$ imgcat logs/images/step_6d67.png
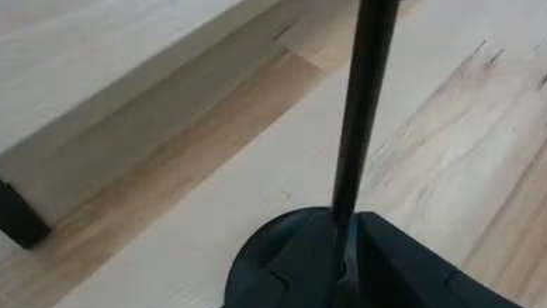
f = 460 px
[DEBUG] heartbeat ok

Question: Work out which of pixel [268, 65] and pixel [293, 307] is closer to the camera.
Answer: pixel [293, 307]

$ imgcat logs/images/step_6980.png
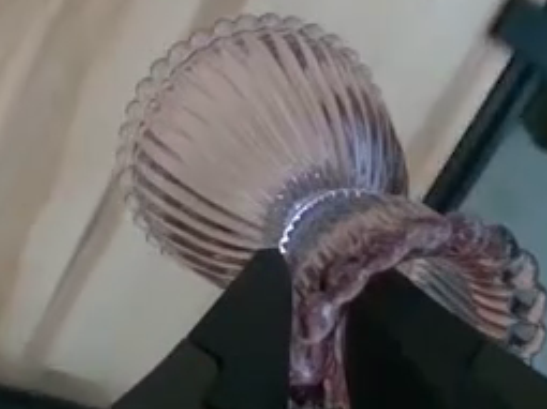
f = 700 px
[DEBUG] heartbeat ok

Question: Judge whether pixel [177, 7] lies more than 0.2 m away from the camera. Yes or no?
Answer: yes

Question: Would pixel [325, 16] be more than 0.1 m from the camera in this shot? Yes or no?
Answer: yes

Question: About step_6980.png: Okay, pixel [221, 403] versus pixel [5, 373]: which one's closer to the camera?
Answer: pixel [221, 403]

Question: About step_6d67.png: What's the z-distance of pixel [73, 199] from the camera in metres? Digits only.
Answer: 0.185

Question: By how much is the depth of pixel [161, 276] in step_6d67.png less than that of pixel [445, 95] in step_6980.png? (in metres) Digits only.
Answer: 0.222

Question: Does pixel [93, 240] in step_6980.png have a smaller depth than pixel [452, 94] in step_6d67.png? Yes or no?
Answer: no

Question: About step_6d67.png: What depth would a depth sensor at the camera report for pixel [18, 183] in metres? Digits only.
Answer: 0.155

